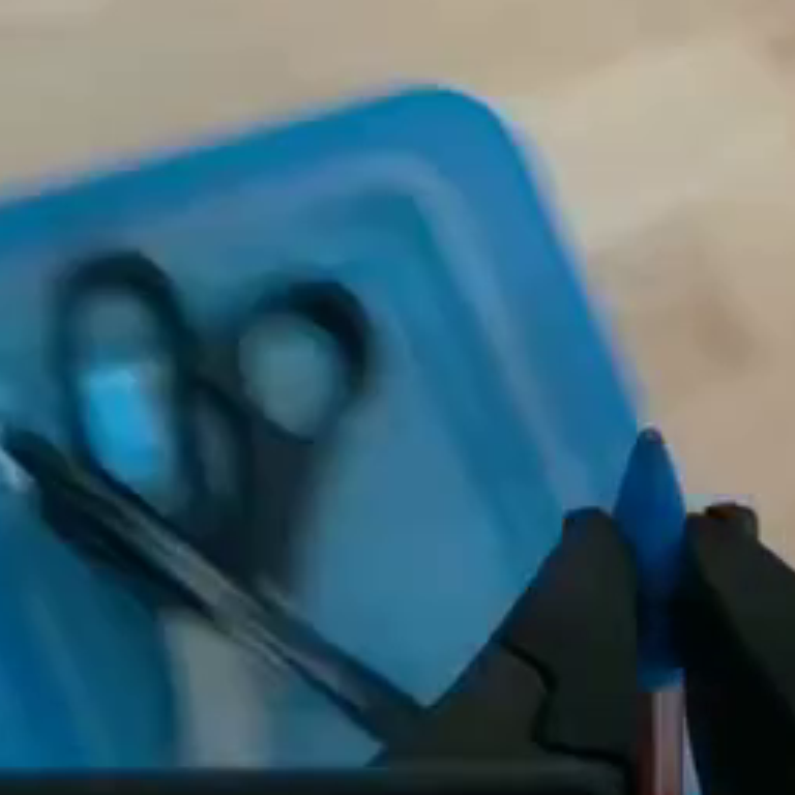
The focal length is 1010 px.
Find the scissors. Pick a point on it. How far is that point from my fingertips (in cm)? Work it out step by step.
Where the fingertips would meet: at (638, 544), depth ≈ 11.0 cm
Scissors: at (181, 517), depth ≈ 20.8 cm
Forward = object depth − fingertip depth = 20.8 − 11.0 = 9.8 cm
Right of the fingertips ≈ -8.5 cm
Down from the fingertips ≈ 1.2 cm
Distance = √(forward² + right² + down²) = √(9.8² + (-8.5)² + 1.2²) = 13.0 cm
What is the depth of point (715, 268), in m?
0.293
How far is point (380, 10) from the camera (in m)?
0.260
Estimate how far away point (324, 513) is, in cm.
22.9
